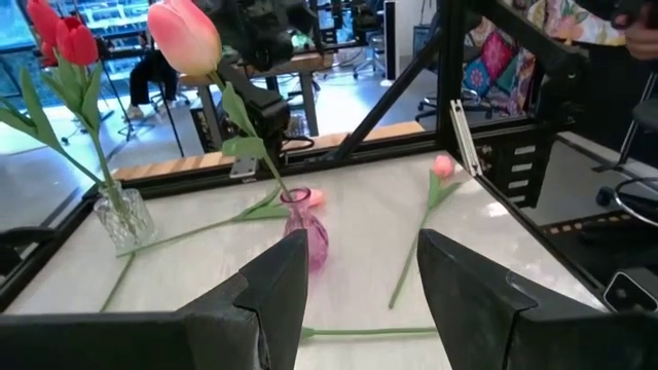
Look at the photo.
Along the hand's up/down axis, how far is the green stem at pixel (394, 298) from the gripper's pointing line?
Down: 8 in.
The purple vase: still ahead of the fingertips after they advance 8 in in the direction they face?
Yes.
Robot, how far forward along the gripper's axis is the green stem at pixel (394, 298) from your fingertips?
About 9 in.
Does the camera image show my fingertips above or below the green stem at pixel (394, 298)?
Above.
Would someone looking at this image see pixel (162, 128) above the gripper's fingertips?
Yes.
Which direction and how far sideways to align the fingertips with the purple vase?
Left: 2 in.
